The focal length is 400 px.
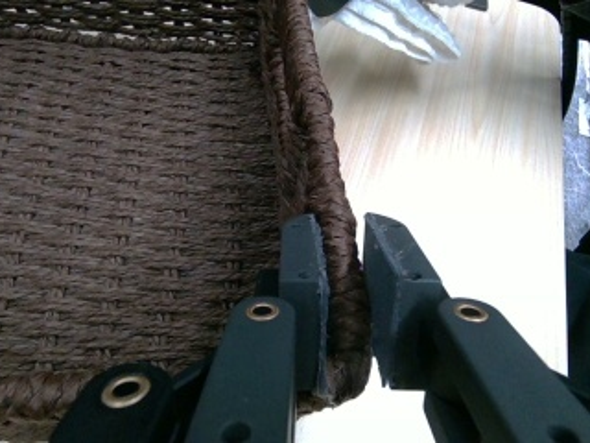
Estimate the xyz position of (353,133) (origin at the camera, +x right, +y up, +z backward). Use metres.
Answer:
(0.041, 0.061, -0.279)

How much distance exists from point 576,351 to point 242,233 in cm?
26.1

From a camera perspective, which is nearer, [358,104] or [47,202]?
[47,202]

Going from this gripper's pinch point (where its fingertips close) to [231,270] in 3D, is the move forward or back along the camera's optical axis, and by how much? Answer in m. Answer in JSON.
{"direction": "forward", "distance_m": 0.094}

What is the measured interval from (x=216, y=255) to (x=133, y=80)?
0.146 metres

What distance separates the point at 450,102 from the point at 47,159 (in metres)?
0.280

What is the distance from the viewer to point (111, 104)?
0.864ft

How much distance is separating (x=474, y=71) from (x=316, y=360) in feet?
1.063

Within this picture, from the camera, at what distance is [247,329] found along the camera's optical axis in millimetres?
69

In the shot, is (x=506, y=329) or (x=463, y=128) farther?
(x=463, y=128)

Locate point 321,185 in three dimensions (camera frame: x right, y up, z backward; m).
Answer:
(0.009, 0.012, -0.129)

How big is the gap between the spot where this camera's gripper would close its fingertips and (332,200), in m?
0.017

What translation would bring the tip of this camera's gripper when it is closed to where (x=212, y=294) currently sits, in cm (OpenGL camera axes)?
(-5.3, -2.8, -8.6)

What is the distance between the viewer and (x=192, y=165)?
24.4cm

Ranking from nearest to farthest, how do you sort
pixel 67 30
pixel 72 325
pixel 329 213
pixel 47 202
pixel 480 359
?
pixel 480 359 → pixel 329 213 → pixel 72 325 → pixel 47 202 → pixel 67 30

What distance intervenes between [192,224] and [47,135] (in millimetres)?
112

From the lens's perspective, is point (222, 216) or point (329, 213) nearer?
point (329, 213)

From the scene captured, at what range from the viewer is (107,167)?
0.786ft

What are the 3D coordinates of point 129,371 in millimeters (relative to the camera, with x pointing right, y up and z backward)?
(-25, -23, -62)

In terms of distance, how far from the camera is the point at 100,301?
195mm

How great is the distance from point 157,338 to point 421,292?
0.479 ft

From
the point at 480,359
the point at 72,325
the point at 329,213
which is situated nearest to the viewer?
the point at 480,359

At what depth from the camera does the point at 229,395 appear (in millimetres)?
55

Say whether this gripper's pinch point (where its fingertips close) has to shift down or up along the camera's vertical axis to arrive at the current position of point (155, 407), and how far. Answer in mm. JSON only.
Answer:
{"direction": "down", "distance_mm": 18}

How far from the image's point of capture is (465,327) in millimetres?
67

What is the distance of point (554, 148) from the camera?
0.290 m

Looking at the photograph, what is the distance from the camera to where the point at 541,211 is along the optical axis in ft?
0.856
